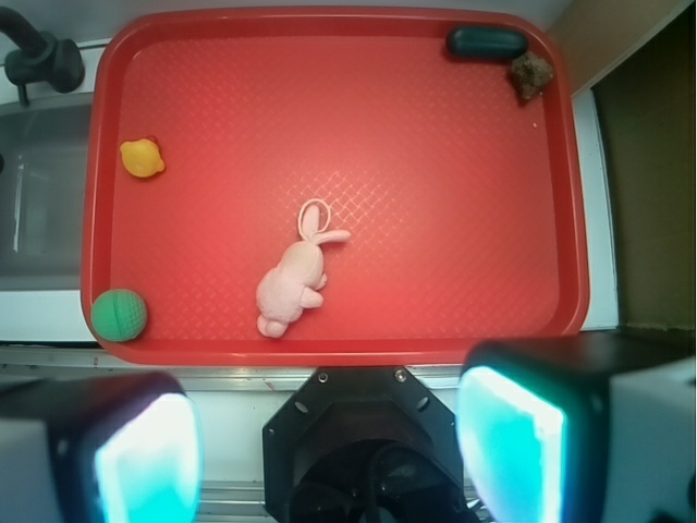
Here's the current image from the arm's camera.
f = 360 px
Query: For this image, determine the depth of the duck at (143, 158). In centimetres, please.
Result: 29.7cm.
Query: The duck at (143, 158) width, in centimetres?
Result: 3.3cm.
